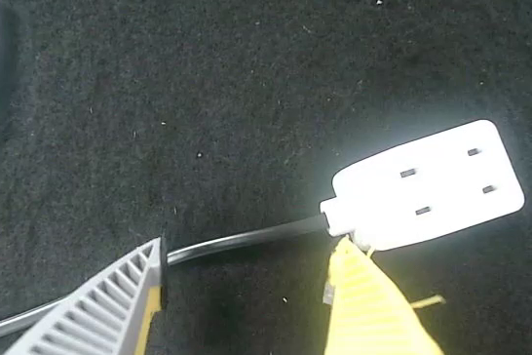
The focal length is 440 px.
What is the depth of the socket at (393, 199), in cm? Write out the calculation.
Actual size ~ 5.8 cm
Opposite edges: (327, 222), (510, 160)
Size in the image = sqrt((510 - 327)**2 + (222 - 160)**2) = 193 px
Depth = focal length * actual size / size in the image = 440 * 5.8 / 193 = 13.2 cm
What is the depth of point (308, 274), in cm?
14.9
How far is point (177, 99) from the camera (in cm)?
16.3
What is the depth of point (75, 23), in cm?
17.1
